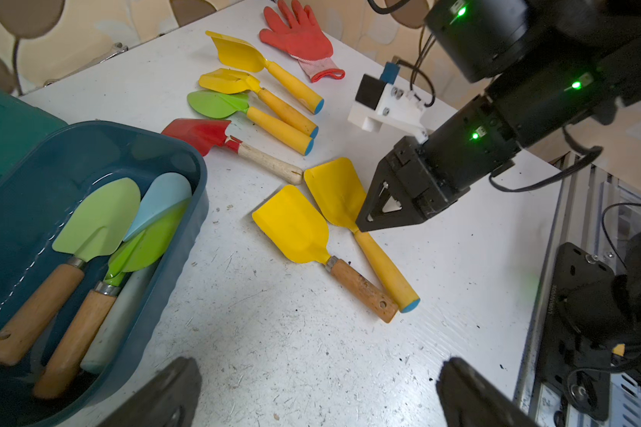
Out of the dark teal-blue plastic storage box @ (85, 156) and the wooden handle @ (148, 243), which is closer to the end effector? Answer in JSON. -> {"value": "wooden handle"}
